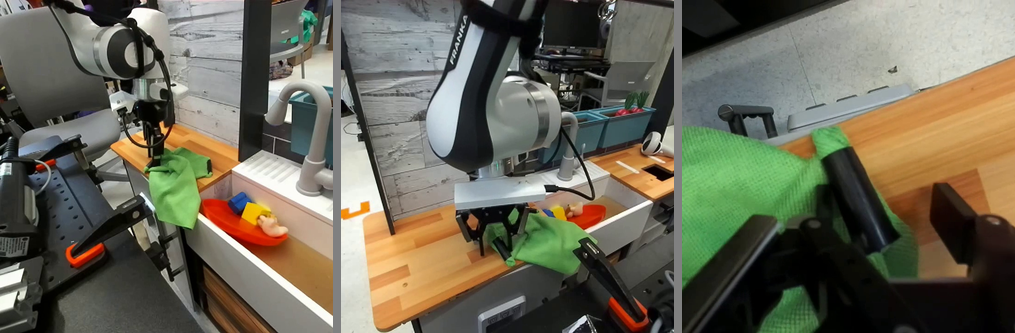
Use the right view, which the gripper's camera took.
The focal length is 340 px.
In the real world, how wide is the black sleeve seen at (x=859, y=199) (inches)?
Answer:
Roughly 0.8 inches.
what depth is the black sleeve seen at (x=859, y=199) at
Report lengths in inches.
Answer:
Roughly 6.6 inches.
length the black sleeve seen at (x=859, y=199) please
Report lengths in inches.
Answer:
Roughly 2.1 inches.
